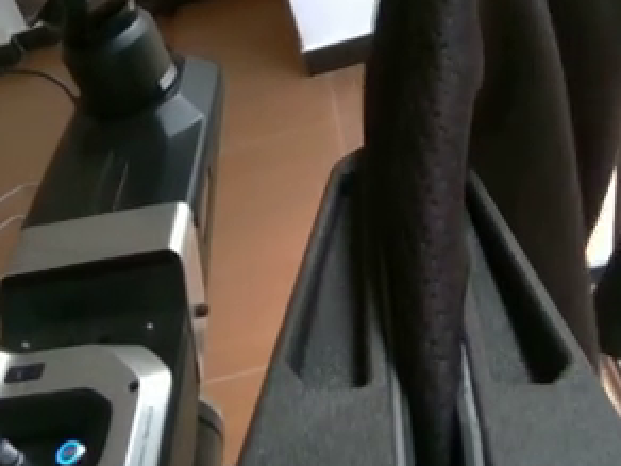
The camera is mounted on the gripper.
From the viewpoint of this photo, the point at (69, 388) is 442 millimetres away.
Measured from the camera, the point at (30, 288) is 508 millimetres away.
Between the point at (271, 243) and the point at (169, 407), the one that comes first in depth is the point at (169, 407).
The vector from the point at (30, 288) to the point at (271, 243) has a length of 1158 millimetres.
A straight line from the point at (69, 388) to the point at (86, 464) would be 52 millimetres long.
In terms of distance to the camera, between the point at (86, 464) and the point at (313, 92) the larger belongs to the point at (313, 92).
